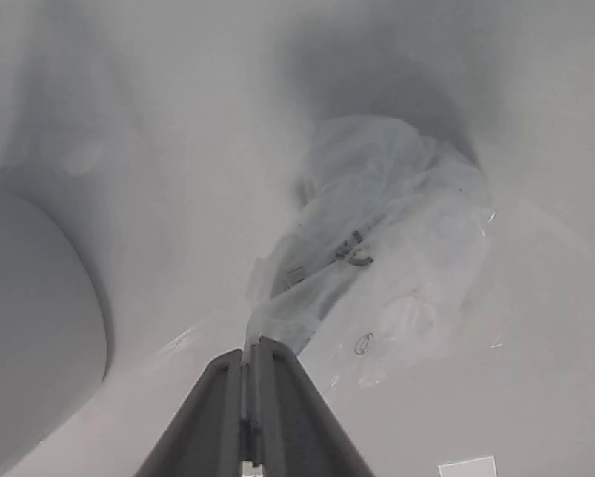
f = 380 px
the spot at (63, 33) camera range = 19.6 centimeters.
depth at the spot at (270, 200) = 18.3 centimeters.
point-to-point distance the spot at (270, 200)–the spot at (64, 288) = 14.3 centimeters.
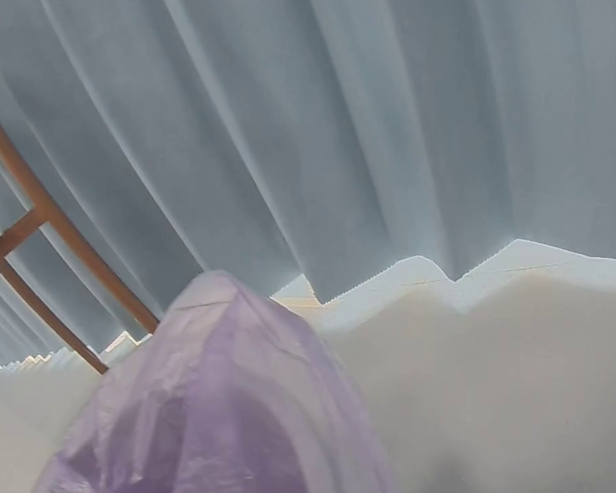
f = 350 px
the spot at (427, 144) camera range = 39.2 centimeters.
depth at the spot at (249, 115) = 45.7 centimeters.
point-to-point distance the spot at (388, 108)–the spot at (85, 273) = 72.2 centimeters.
